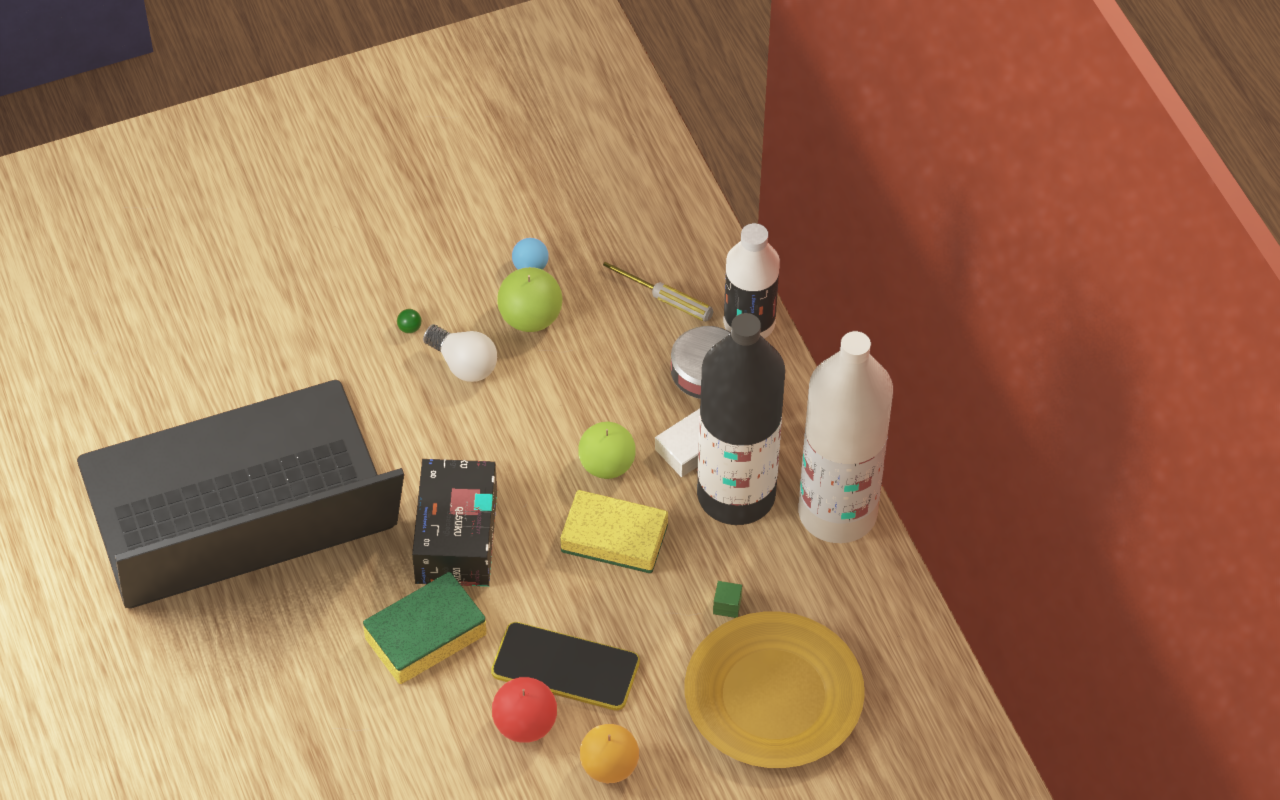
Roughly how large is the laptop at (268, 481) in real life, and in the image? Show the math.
Actual size ≈ 30.8 cm
Edges: (100, 533), (367, 451)
Size in pixels = √((367 - 100)² + (533 - 451)²) = 279 px
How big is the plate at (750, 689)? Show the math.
Actual size ≈ 18.9 cm
Edges: (685, 689), (863, 689)
Size in pixels = 863 - 685 = 178 px
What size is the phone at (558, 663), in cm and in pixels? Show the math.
Actual size ≈ 14.8 cm
Edges: (499, 648), (632, 683)
Size in pixels = √((632 - 499)² + (683 - 648)²) = 138 px
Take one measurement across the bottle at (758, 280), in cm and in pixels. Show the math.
Actual size ≈ 5.8 cm
Edges: (725, 278), (777, 282)
Size in pixels = √((777 - 725)² + (282 - 278)²) = 52 px
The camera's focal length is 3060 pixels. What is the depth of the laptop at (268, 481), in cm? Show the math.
Distance = focal length · actual size / size in pixels = 3060 · 30.8 / 279 = 337.8 cm
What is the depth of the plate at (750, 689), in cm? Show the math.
Distance = focal length · actual size / size in pixels = 3060 · 18.9 / 178 = 324.9 cm
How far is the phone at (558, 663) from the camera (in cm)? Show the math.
Distance = focal length · actual size / size in pixels = 3060 · 14.8 / 138 = 328.2 cm
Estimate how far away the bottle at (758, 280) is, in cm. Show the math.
Distance = focal length · actual size / size in pixels = 3060 · 5.8 / 52 = 341.3 cm
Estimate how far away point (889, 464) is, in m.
4.179
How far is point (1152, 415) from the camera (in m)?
3.242
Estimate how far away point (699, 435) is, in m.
3.305
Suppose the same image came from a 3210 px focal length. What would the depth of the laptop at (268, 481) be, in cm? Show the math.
Distance = focal length · actual size / size in pixels = 3210 · 30.8 / 279 = 354.4 cm
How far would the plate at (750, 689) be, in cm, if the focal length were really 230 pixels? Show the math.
Distance = focal length · actual size / size in pixels = 230 · 18.9 / 178 = 24.4 cm
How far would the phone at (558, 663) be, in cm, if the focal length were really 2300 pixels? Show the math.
Distance = focal length · actual size / size in pixels = 2300 · 14.8 / 138 = 246.7 cm
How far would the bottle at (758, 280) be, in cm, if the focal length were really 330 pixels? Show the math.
Distance = focal length · actual size / size in pixels = 330 · 5.8 / 52 = 36.8 cm
